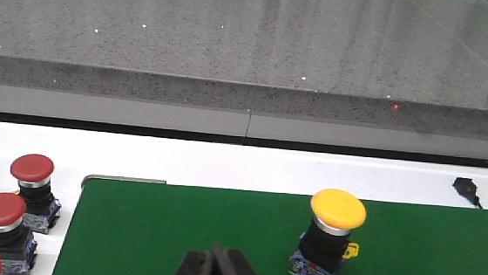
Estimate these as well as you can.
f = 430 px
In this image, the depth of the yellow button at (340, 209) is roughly 0.30m.
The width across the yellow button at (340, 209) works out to 0.04m.
